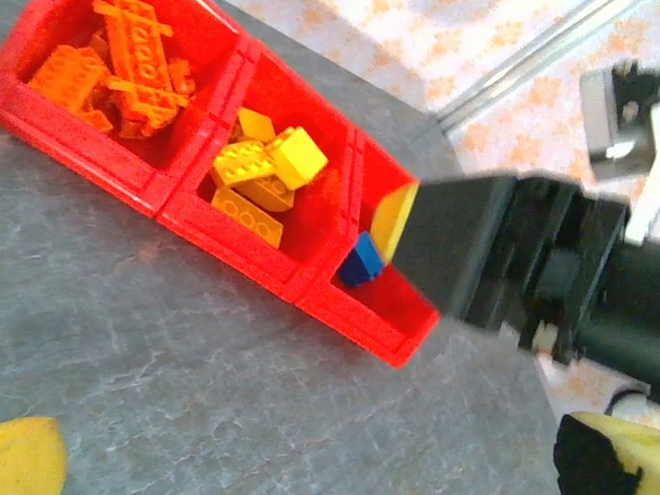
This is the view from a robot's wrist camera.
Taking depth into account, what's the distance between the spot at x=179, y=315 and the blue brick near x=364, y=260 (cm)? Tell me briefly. The straight-line distance between the spot at x=179, y=315 and the blue brick near x=364, y=260 is 18.4 centimetres.
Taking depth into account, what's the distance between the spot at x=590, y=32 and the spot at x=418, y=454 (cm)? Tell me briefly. The straight-line distance between the spot at x=590, y=32 and the spot at x=418, y=454 is 67.0 centimetres.
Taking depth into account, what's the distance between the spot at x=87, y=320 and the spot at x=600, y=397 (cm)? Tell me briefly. The straight-line distance between the spot at x=87, y=320 and the spot at x=600, y=397 is 66.1 centimetres.
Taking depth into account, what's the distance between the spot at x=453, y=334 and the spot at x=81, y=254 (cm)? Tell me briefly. The straight-line distance between the spot at x=453, y=334 and the spot at x=81, y=254 is 41.7 centimetres.
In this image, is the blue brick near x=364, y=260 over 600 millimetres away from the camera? nope
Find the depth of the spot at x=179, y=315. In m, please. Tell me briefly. Looking through the camera, the spot at x=179, y=315 is about 0.334 metres away.
